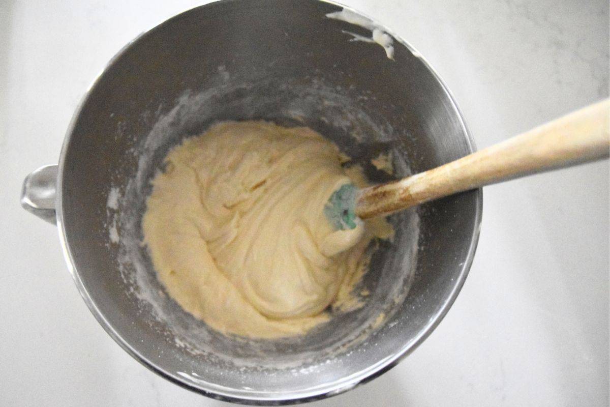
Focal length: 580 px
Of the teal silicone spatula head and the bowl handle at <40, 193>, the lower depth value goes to the bowl handle.
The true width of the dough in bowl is 15 centimeters.
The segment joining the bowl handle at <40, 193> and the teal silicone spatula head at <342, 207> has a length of 18 centimeters.
